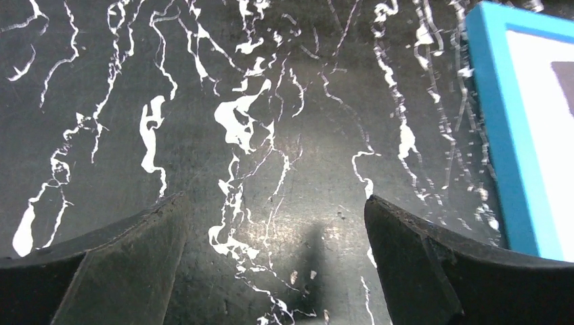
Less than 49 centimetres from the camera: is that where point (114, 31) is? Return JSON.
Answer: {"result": true}
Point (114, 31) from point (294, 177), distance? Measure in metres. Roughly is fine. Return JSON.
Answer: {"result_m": 0.16}
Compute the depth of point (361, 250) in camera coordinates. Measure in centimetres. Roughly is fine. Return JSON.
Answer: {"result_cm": 18}
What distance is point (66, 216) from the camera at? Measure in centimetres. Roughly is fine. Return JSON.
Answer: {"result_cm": 16}
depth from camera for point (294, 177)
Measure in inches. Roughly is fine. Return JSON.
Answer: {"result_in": 7}
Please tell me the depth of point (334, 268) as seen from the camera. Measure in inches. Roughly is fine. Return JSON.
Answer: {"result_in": 7}
